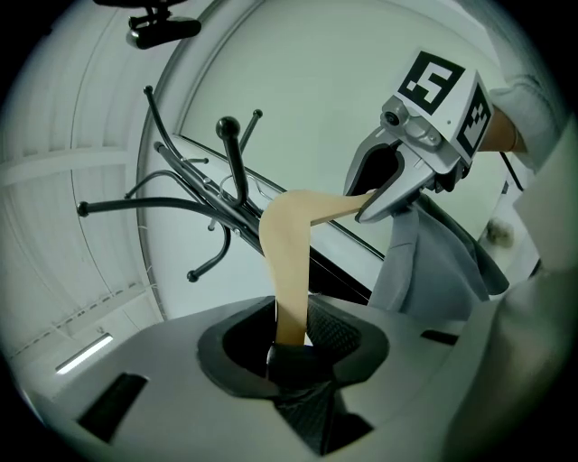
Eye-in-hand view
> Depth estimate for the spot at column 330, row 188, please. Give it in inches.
About 22.3 in
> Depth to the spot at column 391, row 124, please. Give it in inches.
About 4.3 in
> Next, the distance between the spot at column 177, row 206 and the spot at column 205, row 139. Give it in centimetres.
About 90.9 cm
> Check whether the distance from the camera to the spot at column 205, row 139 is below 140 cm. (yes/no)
Yes
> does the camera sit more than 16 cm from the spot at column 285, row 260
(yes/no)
No
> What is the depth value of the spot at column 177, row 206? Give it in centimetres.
About 16.5 cm
